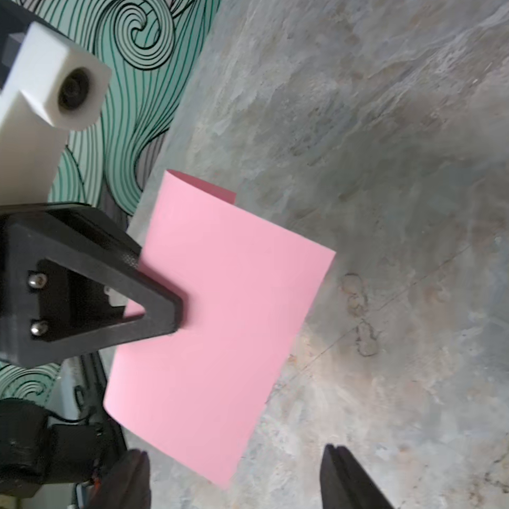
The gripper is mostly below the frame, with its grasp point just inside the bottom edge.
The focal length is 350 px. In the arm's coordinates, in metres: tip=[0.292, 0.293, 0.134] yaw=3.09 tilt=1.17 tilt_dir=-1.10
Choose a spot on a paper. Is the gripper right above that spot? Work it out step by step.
Paper: at (218, 321)
Going straight down, the gripper lands at: (440, 476)
Offset right in the image: about -0.033 m
Offset up in the image: about 0.055 m
Image right, in the arm's axes = (cos(yaw), sin(yaw)) = (cos(3.09), sin(3.09)) = (-0.999, 0.052)
Image up, in the arm's axes = (-sin(yaw), cos(yaw)) = (-0.052, -0.999)
Move = offset right * image right + offset up * image up = -0.033 * (-0.999, 0.052) + 0.055 * (-0.052, -0.999) = (0.030, -0.057) m
Goal = tip + move = (0.292, 0.293) + (0.030, -0.057) = (0.322, 0.236) m
Distance to move = sqrt(0.030^2 + (-0.057)^2) = 0.064 m
Lined up (within 0.02 m)? 0.064 >= 0.02, so no
